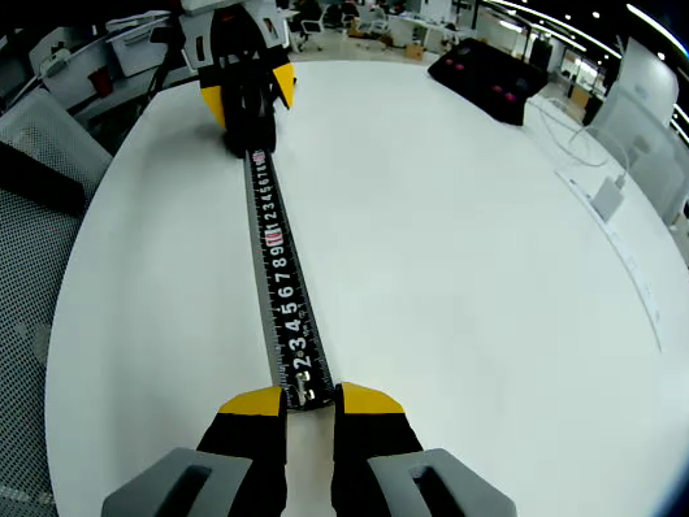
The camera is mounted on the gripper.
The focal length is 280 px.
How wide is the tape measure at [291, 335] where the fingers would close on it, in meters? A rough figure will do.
I'd estimate 0.03m.

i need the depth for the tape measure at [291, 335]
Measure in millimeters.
Roughly 137mm.

